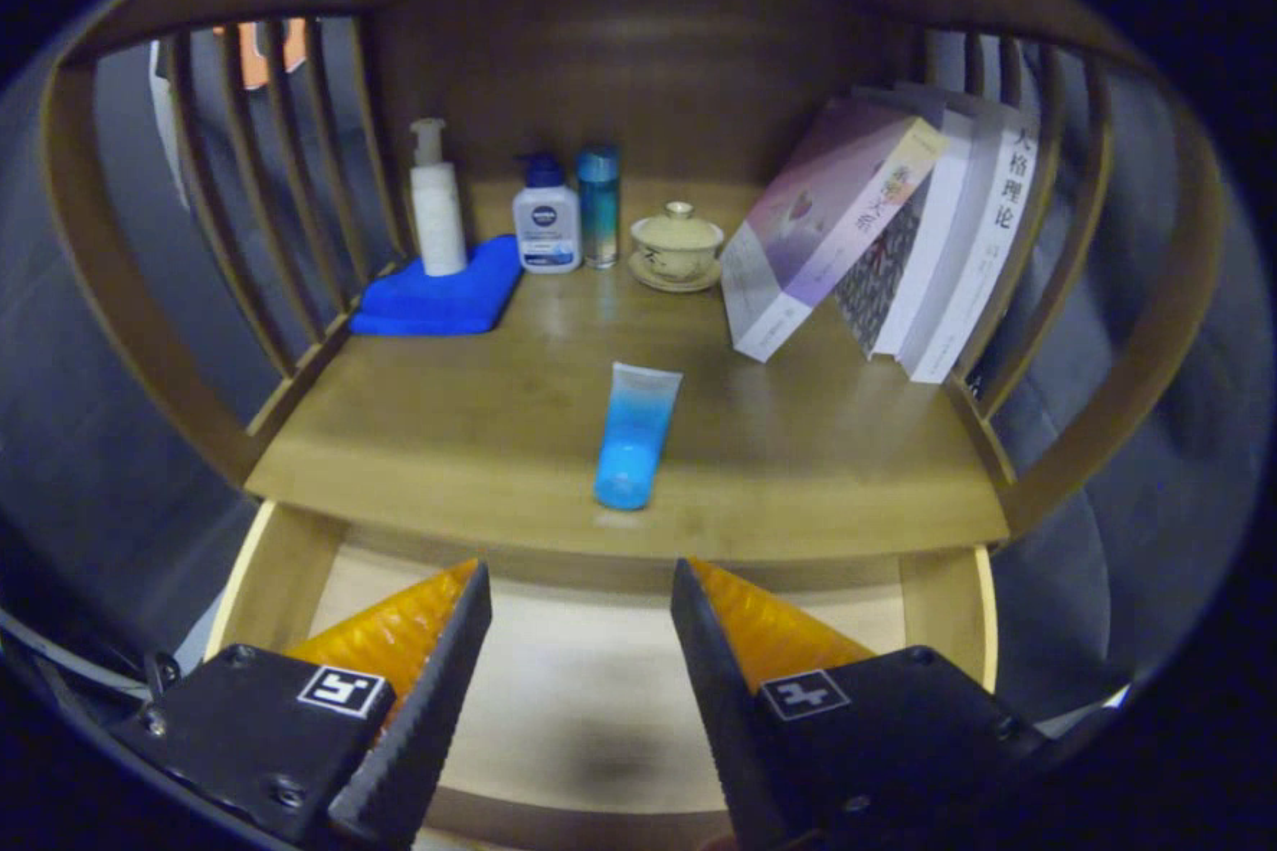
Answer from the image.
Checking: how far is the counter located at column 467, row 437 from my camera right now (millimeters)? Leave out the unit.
286
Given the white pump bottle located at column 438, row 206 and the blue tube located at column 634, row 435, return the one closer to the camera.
blue tube
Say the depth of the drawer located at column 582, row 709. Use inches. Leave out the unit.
9.6
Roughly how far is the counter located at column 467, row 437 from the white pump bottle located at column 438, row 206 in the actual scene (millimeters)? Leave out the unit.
266
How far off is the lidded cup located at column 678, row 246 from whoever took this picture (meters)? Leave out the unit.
0.367
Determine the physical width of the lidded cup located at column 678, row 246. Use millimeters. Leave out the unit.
79
